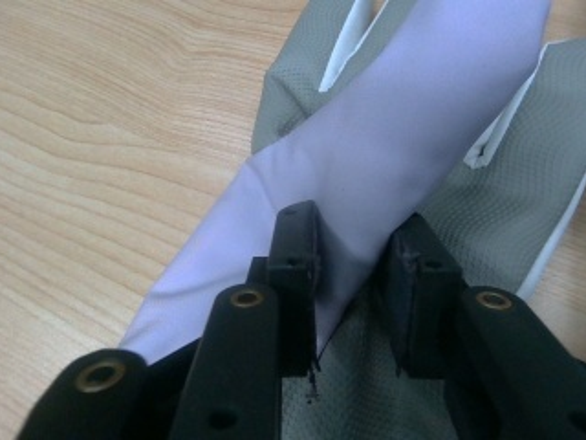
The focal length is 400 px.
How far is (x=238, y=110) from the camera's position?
0.169 meters

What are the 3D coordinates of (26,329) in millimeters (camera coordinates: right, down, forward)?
(-97, 40, 148)

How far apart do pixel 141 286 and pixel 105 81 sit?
10.4cm

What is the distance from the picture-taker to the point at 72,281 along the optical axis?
15.3cm

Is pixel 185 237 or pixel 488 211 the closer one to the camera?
pixel 488 211

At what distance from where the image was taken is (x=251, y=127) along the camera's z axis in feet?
0.540

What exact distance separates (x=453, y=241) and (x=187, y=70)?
13.9 cm

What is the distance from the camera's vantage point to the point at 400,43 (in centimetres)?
7.2

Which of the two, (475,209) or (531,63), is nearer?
(531,63)

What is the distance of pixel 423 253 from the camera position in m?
0.076

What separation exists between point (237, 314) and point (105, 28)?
0.196 metres

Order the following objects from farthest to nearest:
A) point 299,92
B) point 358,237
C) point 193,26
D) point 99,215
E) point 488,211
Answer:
1. point 193,26
2. point 99,215
3. point 299,92
4. point 488,211
5. point 358,237

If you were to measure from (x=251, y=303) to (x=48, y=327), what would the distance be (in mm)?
116

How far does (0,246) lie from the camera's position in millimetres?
164

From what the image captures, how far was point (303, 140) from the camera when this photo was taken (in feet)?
0.301

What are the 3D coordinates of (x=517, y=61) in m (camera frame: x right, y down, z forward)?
(0.037, -0.026, 0.064)

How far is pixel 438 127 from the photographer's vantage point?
7.1 cm

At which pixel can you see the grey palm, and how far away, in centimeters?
(524, 156), 11.6 centimeters
